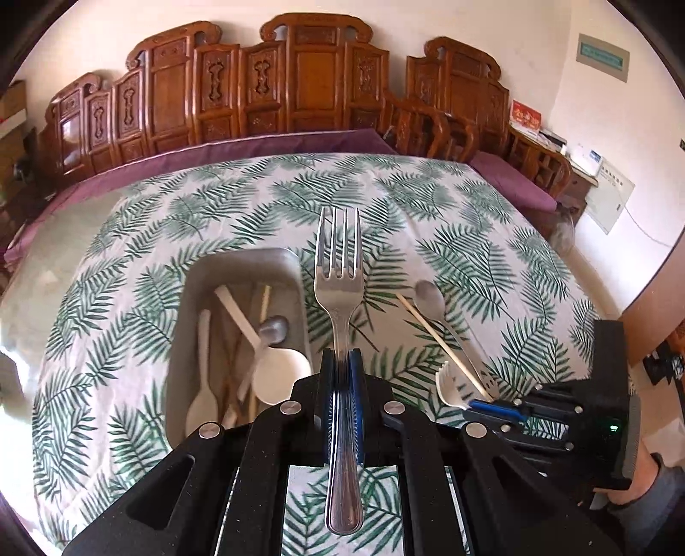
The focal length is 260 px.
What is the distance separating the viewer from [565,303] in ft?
1.123

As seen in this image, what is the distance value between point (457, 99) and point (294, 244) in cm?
138.5

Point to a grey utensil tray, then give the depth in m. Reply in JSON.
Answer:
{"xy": [240, 265], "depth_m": 0.281}

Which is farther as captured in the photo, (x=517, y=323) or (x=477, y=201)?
(x=477, y=201)

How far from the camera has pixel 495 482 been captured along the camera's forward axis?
1.70 inches

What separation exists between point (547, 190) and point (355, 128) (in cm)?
105.9

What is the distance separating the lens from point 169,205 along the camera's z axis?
41.9 cm

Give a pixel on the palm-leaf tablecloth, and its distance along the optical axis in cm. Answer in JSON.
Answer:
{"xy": [471, 223], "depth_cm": 45.4}

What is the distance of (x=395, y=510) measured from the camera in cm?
16.4

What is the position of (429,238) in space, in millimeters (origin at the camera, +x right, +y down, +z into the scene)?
(140, -85, 402)

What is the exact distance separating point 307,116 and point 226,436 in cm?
129.0

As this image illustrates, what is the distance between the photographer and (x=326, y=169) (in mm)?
534

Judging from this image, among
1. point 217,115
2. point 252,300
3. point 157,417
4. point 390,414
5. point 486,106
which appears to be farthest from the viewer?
point 486,106

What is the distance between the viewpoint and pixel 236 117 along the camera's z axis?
37.29 inches

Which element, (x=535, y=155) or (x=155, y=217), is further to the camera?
(x=535, y=155)

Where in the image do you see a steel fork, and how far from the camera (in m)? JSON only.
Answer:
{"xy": [340, 292], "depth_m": 0.147}

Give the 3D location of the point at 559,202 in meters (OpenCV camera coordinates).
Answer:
(1.310, -0.534, 1.113)

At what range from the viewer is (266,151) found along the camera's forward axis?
87.3 cm

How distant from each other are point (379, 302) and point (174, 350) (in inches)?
8.94

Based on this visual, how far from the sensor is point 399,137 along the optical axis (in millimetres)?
938
